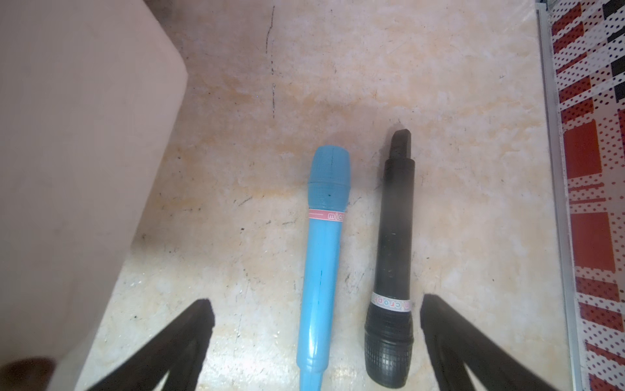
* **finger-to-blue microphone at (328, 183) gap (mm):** 134
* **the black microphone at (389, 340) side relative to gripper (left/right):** right
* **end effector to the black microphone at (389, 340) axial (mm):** 57
